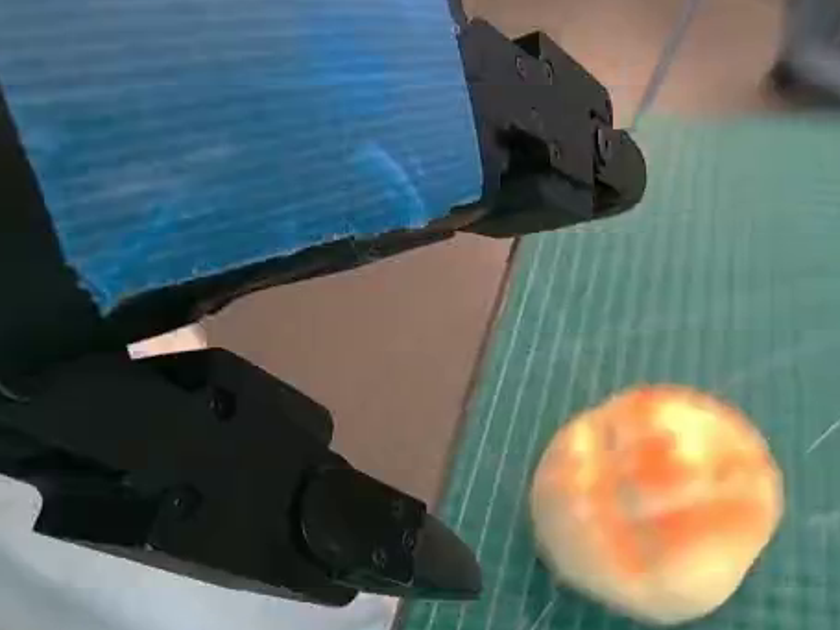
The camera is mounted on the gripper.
[request] Quick one: is the pale round bread roll under 3cm wide?
(a) Yes
(b) No
[reply] (b) No
[request] I'd like the distance from the camera to the pale round bread roll.
(a) 21.6cm
(b) 5.5cm
(c) 10.9cm
[reply] (a) 21.6cm
